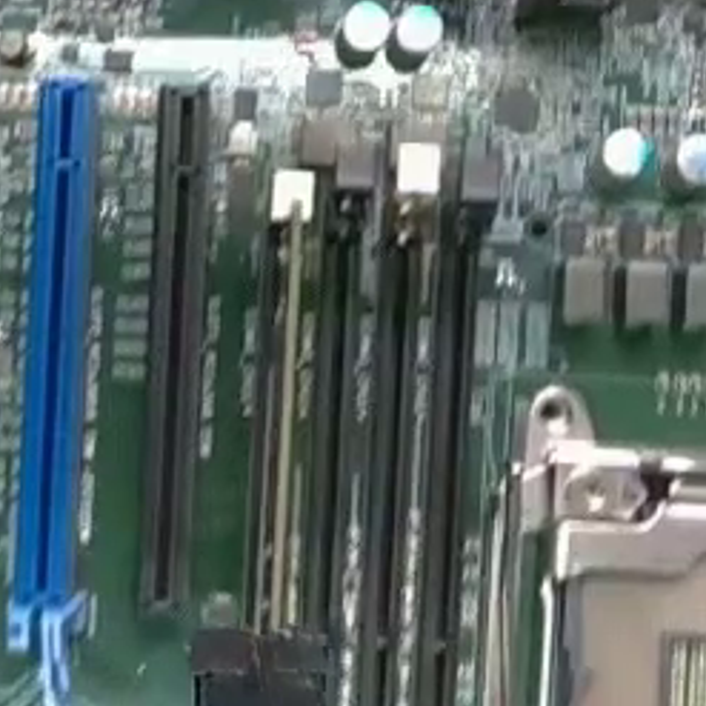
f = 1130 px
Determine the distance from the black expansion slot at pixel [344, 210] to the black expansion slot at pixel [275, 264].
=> 1.7 centimeters
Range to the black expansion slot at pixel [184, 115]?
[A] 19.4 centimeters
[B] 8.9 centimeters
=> [A] 19.4 centimeters
